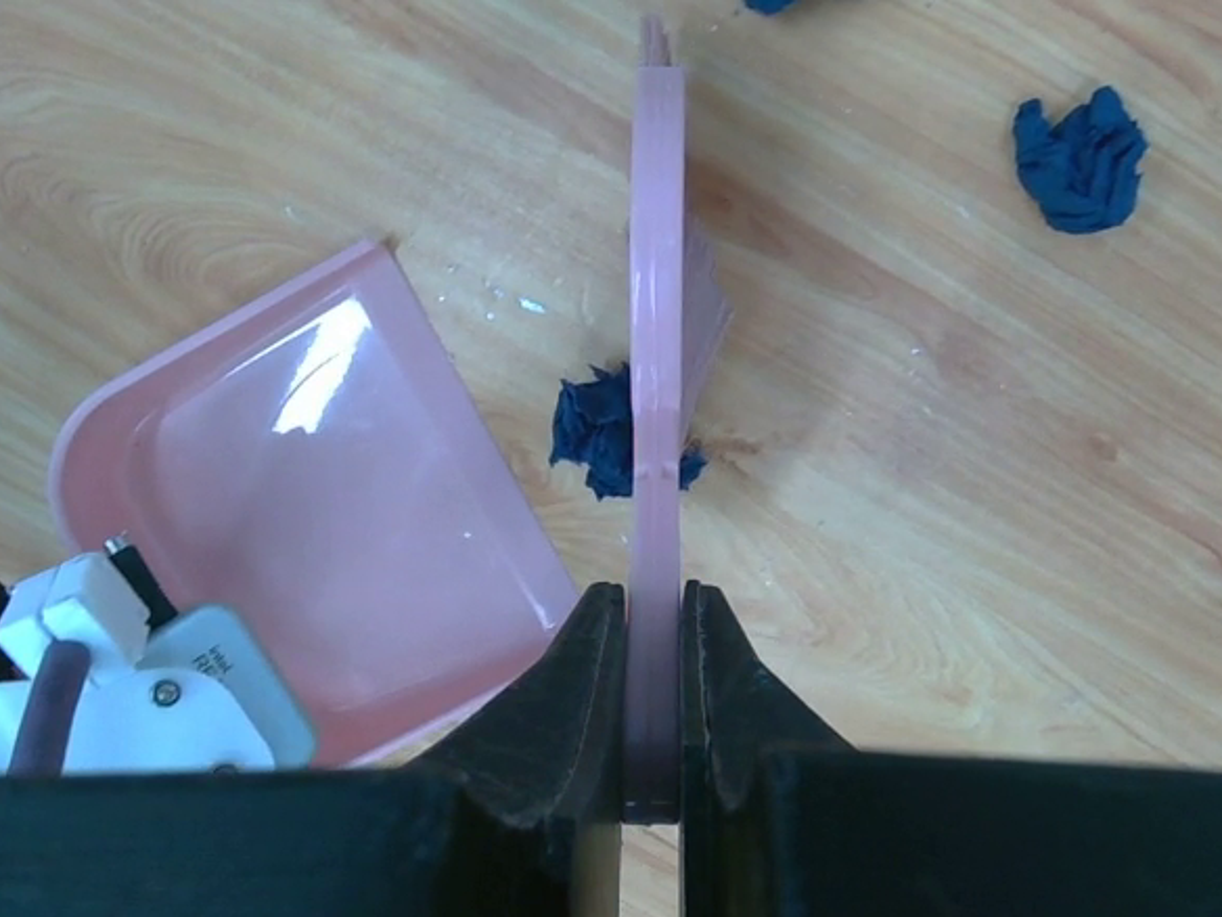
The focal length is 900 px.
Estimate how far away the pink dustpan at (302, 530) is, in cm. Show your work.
True size ≈ 15.5 cm
Edge pixels: (194, 335), (415, 734)
Size in pixels = sqrt((415 - 194)^2 + (734 - 335)^2) = 456 px
Distance from the camera = focal length * true size / size in pixels = 900 * 15.5 / 456 = 30.6 cm
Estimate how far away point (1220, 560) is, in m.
0.27
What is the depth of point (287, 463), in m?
0.30
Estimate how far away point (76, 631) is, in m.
0.15
